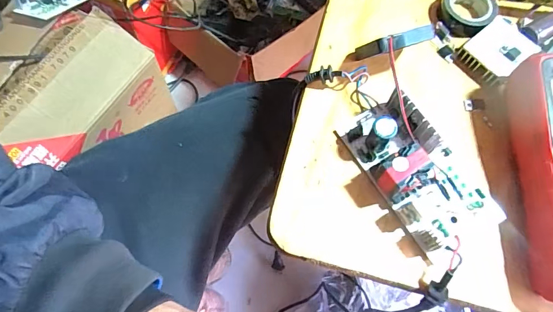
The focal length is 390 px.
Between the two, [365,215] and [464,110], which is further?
[464,110]

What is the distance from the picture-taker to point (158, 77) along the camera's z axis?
0.70m

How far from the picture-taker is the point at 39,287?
0.26 m

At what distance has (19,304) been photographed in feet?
0.85

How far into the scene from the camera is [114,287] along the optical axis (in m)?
0.26

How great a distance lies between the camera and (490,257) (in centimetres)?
28.7

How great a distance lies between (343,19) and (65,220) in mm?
293

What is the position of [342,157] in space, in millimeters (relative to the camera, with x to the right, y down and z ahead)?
(54, 2, 315)

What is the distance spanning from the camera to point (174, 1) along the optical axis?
80.4 cm

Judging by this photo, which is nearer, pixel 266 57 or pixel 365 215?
pixel 365 215

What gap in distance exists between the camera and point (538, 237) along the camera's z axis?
0.898 ft

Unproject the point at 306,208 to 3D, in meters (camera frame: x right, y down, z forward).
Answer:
(0.023, 0.041, 0.301)

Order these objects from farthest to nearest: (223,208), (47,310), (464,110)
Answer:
1. (223,208)
2. (464,110)
3. (47,310)

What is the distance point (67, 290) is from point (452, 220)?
27.5 centimetres

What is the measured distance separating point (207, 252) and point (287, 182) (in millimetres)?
158

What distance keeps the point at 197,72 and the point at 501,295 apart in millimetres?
829

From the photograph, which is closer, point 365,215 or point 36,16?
point 365,215

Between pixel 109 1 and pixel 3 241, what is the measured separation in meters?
0.59

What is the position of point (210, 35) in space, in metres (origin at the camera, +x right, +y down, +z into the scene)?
(-0.134, -0.244, 0.784)

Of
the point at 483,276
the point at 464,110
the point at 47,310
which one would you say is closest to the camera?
the point at 47,310

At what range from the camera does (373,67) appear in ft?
1.14

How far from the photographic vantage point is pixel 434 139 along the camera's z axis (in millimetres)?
288

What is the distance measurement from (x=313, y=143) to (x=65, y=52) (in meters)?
0.48
